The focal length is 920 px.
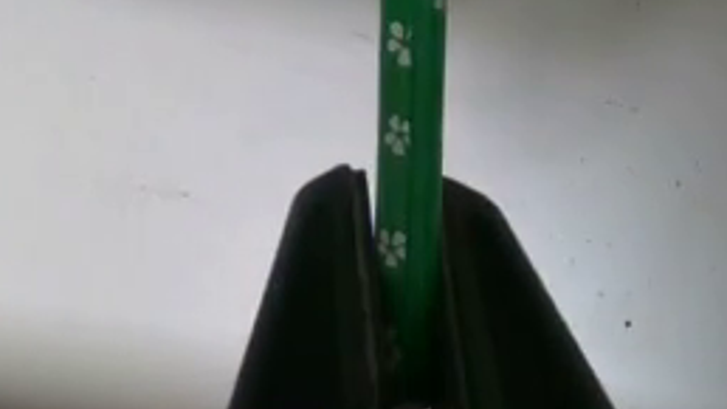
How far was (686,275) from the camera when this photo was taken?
169mm

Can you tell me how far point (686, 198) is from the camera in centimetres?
16.3

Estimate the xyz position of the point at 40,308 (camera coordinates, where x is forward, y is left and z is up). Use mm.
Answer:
(199, 71, -23)

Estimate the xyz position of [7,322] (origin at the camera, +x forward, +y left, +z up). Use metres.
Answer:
(0.202, 0.080, -0.026)

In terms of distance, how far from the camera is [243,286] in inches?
7.34

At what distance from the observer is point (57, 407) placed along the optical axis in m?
0.210

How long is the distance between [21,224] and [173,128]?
4.3 cm

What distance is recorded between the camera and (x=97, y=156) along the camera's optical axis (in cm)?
17.9

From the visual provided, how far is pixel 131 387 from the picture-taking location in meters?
0.204

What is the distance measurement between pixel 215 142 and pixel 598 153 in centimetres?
7.0

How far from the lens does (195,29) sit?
164mm

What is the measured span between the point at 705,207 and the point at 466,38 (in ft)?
0.168

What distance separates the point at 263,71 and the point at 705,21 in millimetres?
74

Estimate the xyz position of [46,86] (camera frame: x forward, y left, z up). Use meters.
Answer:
(0.174, 0.061, 0.023)

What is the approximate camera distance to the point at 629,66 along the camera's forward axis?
15.5 centimetres

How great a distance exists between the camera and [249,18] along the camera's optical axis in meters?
0.161
